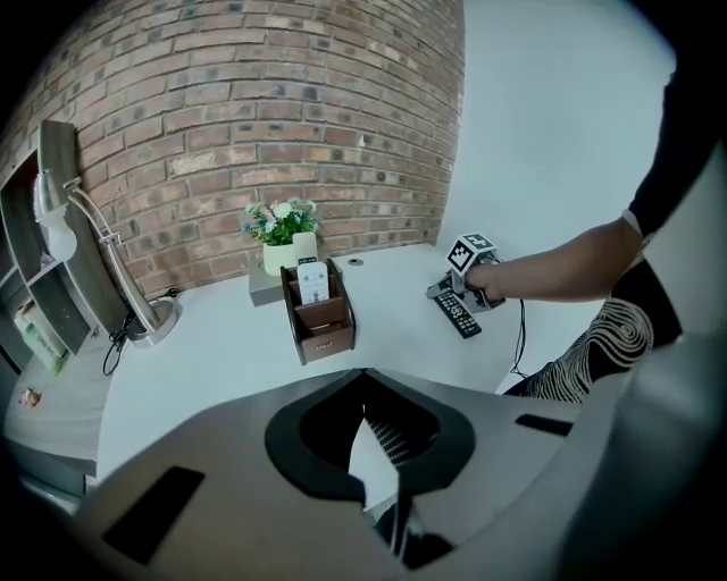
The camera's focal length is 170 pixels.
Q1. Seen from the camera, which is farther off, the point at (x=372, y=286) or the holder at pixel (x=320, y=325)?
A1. the point at (x=372, y=286)

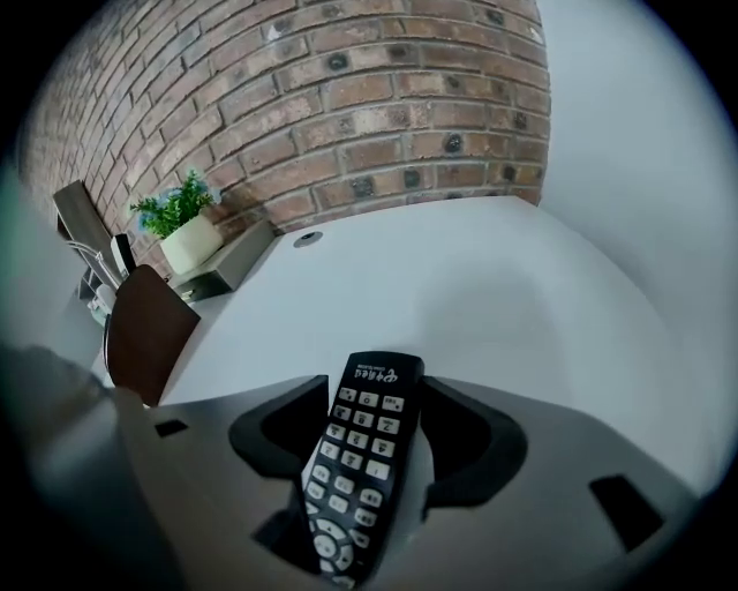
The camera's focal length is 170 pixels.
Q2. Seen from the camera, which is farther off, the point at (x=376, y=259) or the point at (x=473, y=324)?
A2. the point at (x=376, y=259)

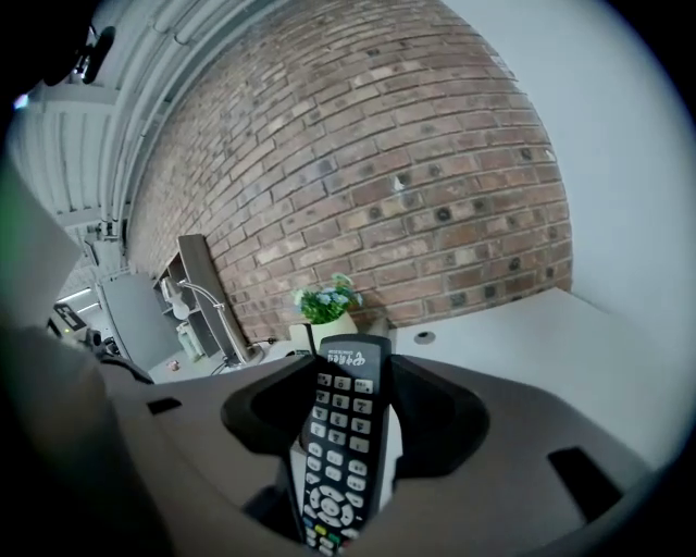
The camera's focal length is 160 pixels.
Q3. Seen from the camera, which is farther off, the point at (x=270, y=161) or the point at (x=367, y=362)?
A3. the point at (x=270, y=161)

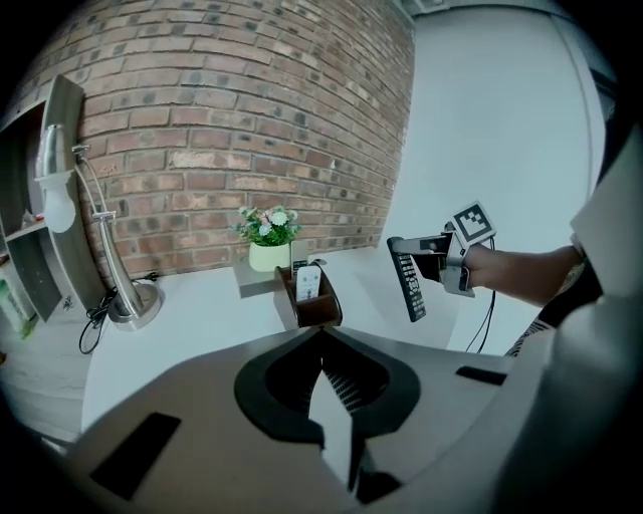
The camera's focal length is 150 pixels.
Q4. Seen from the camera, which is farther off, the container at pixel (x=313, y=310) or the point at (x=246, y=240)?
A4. the point at (x=246, y=240)

